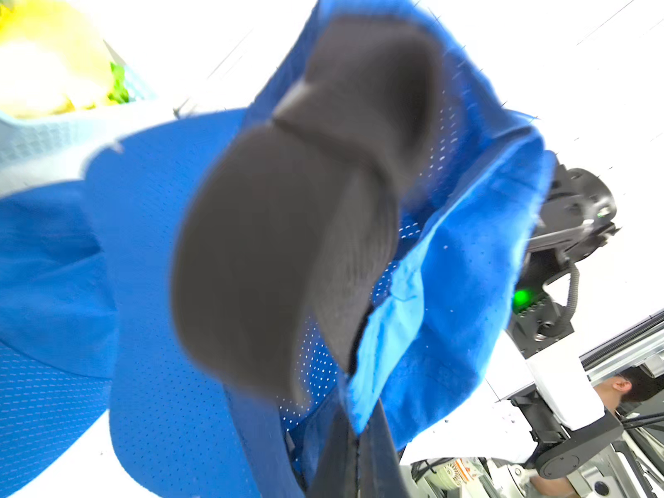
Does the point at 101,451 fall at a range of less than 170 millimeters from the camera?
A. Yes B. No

B. No

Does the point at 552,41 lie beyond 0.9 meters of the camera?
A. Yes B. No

B. No

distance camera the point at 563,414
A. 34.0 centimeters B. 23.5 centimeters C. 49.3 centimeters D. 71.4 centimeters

A. 34.0 centimeters

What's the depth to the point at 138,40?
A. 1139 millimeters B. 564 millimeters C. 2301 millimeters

B. 564 millimeters

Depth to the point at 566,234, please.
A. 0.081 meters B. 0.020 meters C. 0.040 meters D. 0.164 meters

D. 0.164 meters

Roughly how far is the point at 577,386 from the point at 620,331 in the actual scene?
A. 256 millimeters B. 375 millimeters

B. 375 millimeters

